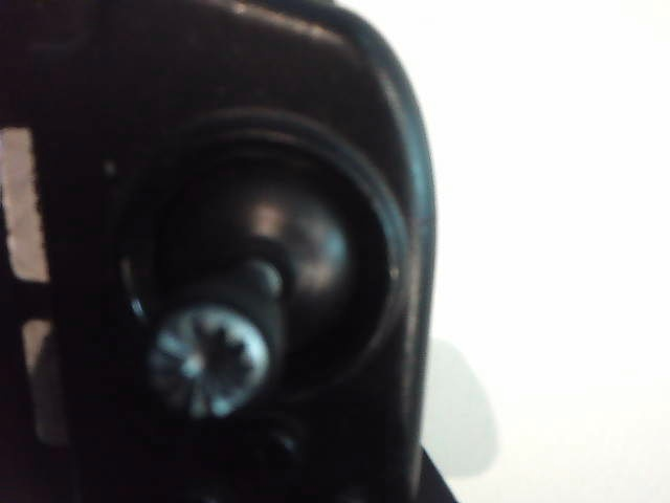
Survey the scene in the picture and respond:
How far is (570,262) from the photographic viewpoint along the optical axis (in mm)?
95

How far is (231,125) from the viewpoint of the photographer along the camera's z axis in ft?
0.166

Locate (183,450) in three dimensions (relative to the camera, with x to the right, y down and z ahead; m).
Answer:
(-0.020, 0.025, 0.060)

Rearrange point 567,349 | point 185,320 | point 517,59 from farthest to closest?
point 567,349 → point 517,59 → point 185,320

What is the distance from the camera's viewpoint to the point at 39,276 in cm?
6.1

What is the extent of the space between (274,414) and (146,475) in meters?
0.021

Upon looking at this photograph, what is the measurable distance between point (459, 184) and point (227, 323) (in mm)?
55

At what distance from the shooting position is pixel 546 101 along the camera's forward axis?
0.084 metres

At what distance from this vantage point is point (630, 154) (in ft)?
0.289

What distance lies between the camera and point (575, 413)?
10.6 centimetres

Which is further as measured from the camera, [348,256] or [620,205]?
[620,205]

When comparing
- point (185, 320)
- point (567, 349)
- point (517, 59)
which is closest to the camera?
point (185, 320)

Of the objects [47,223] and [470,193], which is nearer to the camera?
[47,223]

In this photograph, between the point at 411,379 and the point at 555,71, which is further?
the point at 555,71

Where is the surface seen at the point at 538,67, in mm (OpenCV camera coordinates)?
(34, -31, 81)

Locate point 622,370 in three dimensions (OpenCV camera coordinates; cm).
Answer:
(6.1, 2.6, 10.3)

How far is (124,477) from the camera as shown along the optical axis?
6.4 centimetres

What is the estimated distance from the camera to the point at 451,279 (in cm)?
9.6

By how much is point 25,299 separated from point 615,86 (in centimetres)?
9.8

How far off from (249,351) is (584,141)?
7.2 centimetres

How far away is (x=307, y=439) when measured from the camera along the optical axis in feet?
0.191

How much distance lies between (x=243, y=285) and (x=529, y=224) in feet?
0.205

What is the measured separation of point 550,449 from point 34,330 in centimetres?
10.5
